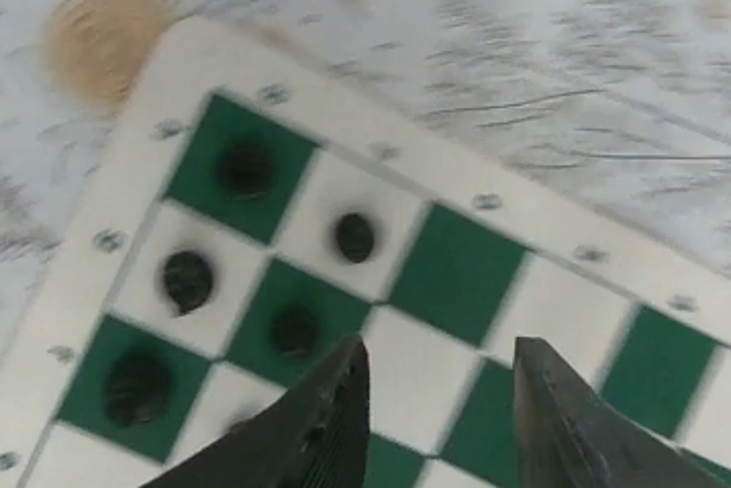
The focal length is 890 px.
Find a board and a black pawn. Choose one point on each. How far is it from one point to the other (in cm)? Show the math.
Board: pixel (495, 264), depth ≈ 28.1 cm
Black pawn: pixel (141, 380), depth ≈ 26.7 cm
Difference across the image ≈ 11.3 cm
Depth difference = 28.1 - 26.7 = 1.4 cm
Distance = sqrt(difference across the image^2 + depth difference^2) = sqrt(11.3^2 + 1.4^2) = 11.4 cm
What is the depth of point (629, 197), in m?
0.288
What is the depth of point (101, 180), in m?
0.264
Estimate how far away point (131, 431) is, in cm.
26.9
